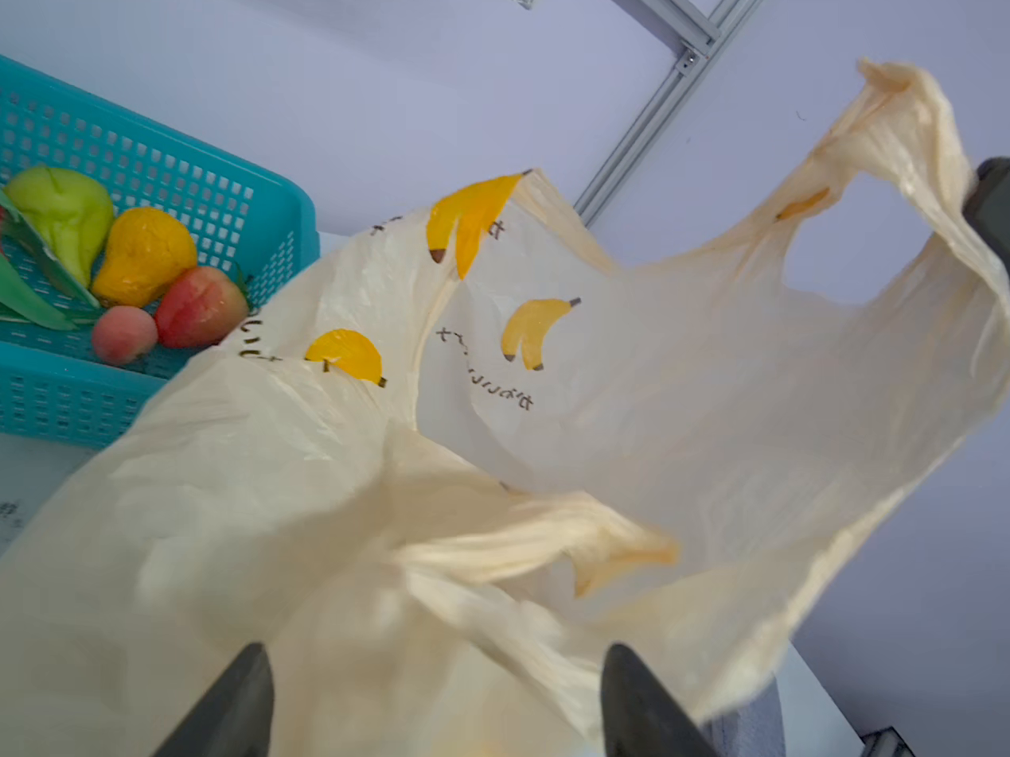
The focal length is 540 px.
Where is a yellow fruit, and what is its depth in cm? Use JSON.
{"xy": [151, 250], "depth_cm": 41.5}
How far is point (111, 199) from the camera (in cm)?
42.6
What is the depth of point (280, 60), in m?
0.52
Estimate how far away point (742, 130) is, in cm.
70.9
